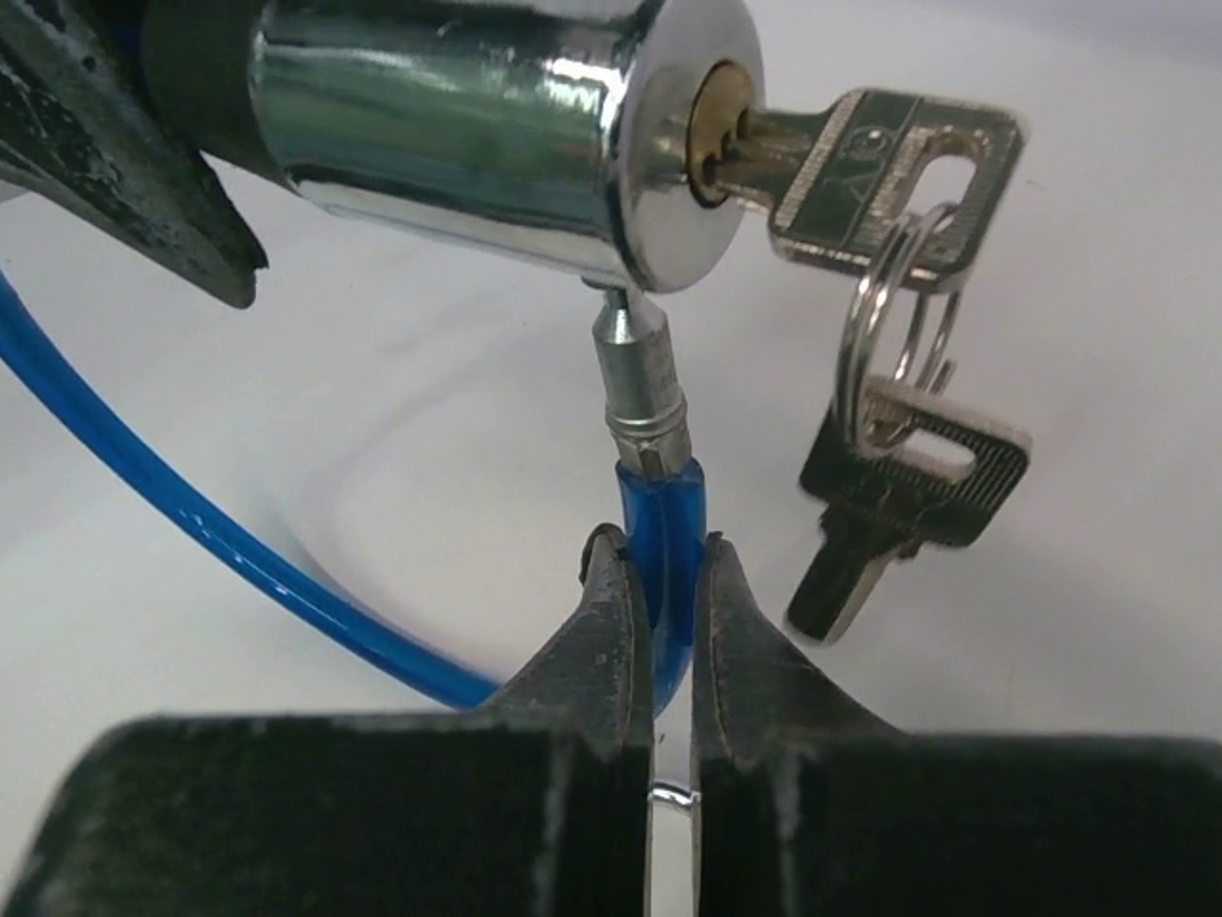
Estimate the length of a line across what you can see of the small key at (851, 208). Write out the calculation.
Actual span ~ 1.6 cm
Endpoints: (838, 272), (877, 91)
Span in pixels = sqrt((877 - 838)**2 + (272 - 91)**2) = 185 px
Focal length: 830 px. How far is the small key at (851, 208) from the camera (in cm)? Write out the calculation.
Depth = focal length * actual span / span in pixels = 830 * 1.6 / 185 = 7.2 cm
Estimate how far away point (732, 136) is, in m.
0.07
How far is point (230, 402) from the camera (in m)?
0.35
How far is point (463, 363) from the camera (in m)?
0.36
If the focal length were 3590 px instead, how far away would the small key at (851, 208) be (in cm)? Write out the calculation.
Depth = focal length * actual span / span in pixels = 3590 * 1.6 / 185 = 31.0 cm
